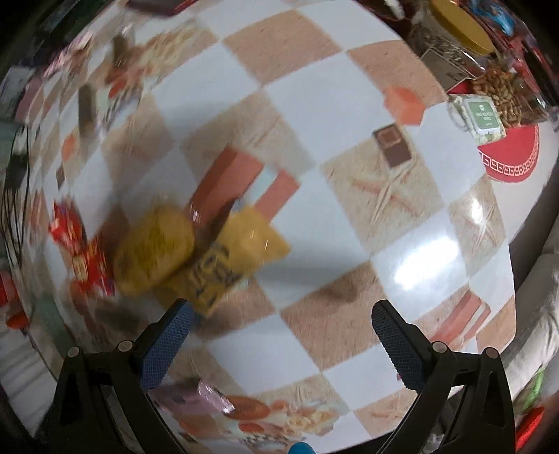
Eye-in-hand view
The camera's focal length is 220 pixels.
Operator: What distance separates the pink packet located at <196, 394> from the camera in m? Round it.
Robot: Close to 0.16 metres.
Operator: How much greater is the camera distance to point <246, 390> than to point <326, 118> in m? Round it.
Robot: It's 0.04 metres deeper.
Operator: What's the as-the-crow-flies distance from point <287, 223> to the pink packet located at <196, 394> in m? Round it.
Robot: Approximately 0.19 metres.
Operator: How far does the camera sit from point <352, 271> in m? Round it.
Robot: It's roughly 0.13 metres from the lens.
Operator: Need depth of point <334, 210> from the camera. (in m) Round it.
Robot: The camera is 0.12 metres from point <334, 210>.
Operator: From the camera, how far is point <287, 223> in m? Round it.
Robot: Close to 0.13 metres.
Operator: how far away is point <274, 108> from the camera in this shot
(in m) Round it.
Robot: 0.11 metres, roughly.
